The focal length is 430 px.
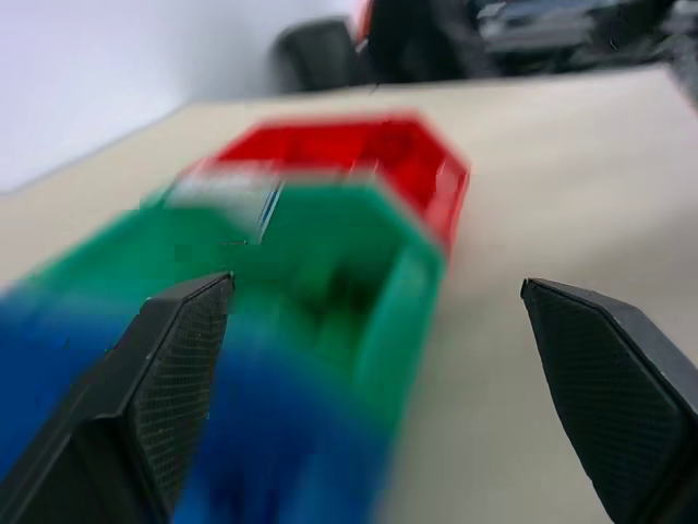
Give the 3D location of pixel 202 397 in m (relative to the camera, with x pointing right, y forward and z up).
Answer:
(-0.027, 0.081, -0.025)

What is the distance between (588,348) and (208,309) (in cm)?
7.2

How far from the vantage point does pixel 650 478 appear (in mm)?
61

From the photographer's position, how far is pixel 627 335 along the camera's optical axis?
6.8 centimetres

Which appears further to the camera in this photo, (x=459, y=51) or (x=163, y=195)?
(x=459, y=51)

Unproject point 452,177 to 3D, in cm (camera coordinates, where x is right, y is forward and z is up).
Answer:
(7.8, 32.5, 6.5)

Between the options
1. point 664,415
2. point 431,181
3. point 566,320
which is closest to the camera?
point 664,415

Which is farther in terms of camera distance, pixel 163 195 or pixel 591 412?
pixel 163 195

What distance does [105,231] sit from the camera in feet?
0.746

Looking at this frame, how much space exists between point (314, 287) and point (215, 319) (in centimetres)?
16.6

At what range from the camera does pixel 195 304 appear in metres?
0.079

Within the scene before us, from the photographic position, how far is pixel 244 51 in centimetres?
89.9

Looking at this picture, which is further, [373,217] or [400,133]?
[400,133]

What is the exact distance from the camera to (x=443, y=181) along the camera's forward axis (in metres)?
0.312

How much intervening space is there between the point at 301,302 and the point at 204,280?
159 millimetres

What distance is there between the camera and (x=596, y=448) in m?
0.073

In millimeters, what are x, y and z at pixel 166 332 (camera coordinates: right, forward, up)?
(-29, 68, -11)

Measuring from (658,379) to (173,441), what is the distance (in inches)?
2.87

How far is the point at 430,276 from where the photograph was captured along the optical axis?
0.236 metres

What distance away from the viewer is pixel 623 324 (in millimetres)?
70

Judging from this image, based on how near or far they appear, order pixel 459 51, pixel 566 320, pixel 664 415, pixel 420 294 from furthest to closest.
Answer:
pixel 459 51 → pixel 420 294 → pixel 566 320 → pixel 664 415

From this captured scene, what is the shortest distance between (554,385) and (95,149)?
0.766 meters

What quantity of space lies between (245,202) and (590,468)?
8.14 inches
